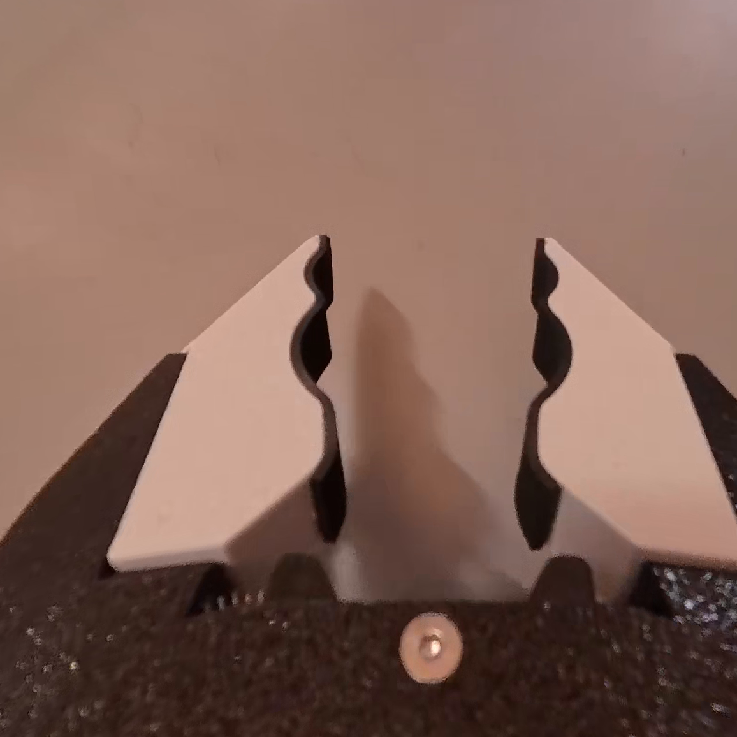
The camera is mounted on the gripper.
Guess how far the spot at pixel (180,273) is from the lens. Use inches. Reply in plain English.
About 8 inches.
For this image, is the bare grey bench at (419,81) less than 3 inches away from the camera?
Nope.
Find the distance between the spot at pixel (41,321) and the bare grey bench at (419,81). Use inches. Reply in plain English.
Approximately 7 inches.
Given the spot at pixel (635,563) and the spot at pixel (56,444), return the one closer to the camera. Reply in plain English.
That's the spot at pixel (635,563).
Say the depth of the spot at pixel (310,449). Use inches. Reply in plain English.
That's 3 inches.
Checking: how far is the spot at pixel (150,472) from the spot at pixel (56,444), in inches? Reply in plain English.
I get 5 inches.
